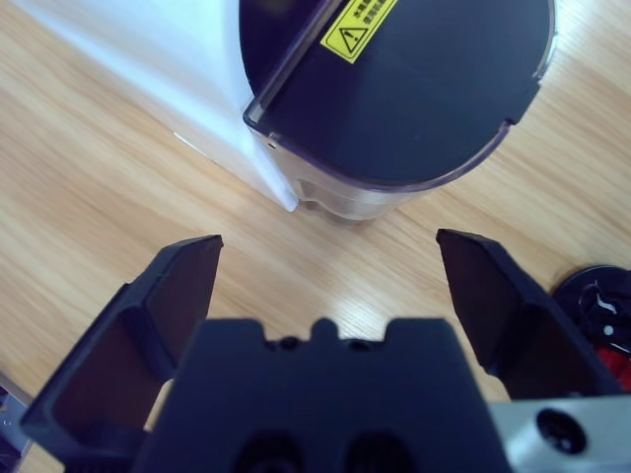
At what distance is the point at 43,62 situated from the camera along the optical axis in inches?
10.29

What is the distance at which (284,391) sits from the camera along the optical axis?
4.7 centimetres

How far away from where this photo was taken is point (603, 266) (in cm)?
24.9

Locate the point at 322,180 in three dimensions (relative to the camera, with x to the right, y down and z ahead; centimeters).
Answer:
(0.0, -2.4, 10.2)

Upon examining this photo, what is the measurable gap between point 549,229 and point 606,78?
15.4 centimetres

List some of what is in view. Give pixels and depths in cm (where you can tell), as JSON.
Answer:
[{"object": "dark round water tank", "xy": [415, 89]}, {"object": "yellow warning sticker", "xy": [360, 15], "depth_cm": 9.0}]

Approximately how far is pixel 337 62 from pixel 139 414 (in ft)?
0.378

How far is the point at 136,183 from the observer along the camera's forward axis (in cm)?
25.9

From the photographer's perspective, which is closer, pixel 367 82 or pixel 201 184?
pixel 367 82

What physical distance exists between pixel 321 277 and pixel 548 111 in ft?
0.825

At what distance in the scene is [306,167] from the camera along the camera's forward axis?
9.7cm

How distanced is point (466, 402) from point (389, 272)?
0.703 feet

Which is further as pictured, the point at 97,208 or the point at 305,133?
the point at 97,208

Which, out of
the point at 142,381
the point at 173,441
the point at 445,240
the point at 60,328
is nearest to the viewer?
the point at 173,441

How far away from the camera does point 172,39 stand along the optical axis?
0.075 m

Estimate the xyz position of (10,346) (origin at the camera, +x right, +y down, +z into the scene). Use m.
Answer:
(-0.285, 0.087, 0.255)

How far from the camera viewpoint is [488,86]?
8.9 centimetres

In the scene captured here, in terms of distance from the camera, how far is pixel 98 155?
25.9cm
